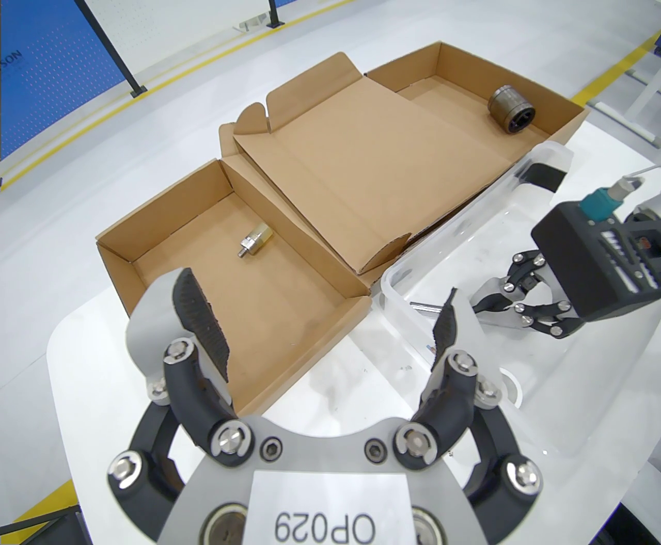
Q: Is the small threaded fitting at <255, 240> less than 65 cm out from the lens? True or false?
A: true
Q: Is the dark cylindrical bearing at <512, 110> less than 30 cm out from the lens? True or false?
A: false
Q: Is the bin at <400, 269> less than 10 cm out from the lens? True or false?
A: false
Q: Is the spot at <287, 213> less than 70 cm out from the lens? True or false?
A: true
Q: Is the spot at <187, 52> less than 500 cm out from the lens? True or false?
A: true
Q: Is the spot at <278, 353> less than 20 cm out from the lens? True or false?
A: false
